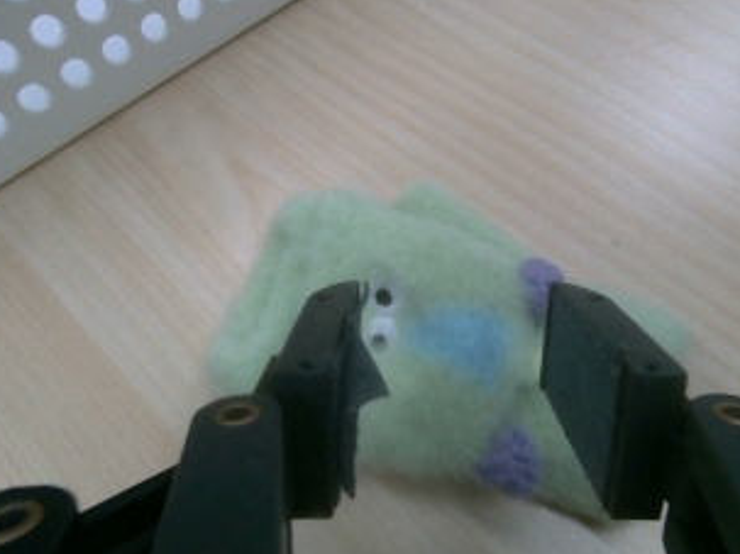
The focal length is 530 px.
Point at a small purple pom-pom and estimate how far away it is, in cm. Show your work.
Position in the image: (511, 464)
Endpoints: (500, 490), (528, 435)
Apparent size = √((528 - 500)² + (490 - 435)²) = 62 px
True size ≈ 1.5 cm
Depth = focal length · true size / apparent size = 530 · 1.5 / 62 = 12.8 cm
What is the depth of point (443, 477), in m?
0.136
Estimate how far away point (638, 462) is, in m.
0.073
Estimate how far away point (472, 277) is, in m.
0.133
